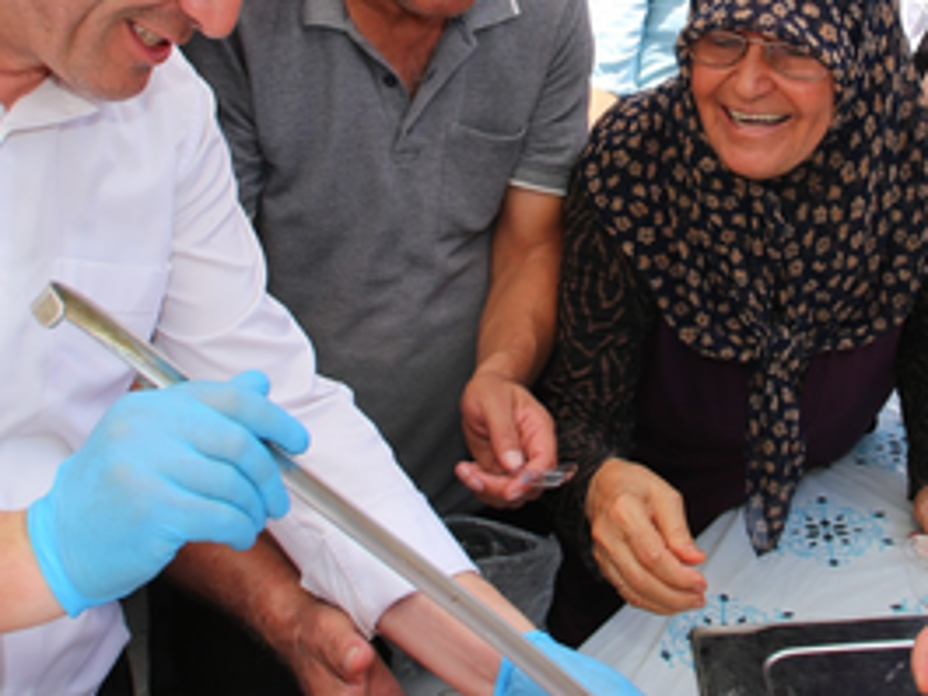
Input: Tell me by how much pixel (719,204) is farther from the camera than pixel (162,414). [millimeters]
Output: The gap is 388 mm.
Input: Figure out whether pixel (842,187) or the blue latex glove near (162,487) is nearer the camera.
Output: The blue latex glove near (162,487) is the nearer one.
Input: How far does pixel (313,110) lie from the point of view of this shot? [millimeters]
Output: Its depth is about 1211 mm.
